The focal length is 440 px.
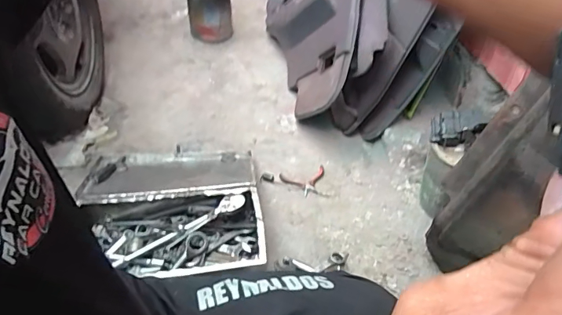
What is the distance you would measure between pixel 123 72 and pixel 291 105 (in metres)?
0.63

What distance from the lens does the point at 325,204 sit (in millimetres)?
1115

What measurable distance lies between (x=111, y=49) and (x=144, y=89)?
35.3 centimetres

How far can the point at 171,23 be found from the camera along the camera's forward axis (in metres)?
1.94

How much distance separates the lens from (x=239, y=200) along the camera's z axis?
1.00 metres

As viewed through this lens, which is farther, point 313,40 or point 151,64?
point 151,64

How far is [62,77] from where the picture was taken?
51.75 inches

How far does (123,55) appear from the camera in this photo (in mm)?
1810

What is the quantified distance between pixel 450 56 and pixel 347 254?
70.4 centimetres

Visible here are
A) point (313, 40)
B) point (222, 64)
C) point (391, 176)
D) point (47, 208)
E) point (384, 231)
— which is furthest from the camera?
point (222, 64)

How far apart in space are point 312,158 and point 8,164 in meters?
1.02

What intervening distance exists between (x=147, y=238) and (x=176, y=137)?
495mm

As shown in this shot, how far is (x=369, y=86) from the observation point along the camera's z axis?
121.8 cm

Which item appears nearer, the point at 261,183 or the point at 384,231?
the point at 384,231

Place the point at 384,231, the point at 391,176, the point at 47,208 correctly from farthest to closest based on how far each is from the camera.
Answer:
1. the point at 391,176
2. the point at 384,231
3. the point at 47,208

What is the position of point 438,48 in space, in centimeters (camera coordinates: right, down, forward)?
(38.9, -26.6, 108.4)

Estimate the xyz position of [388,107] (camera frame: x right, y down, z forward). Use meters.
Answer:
(0.296, -0.134, 1.195)

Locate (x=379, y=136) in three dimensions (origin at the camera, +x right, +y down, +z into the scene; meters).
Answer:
(0.280, -0.058, 1.235)

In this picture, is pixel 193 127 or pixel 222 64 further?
pixel 222 64

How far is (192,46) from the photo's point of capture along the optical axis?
5.890ft

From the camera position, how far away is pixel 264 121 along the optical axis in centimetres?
138.5

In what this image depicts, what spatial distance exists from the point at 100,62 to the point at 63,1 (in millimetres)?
249

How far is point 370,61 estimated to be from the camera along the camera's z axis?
108.5 cm
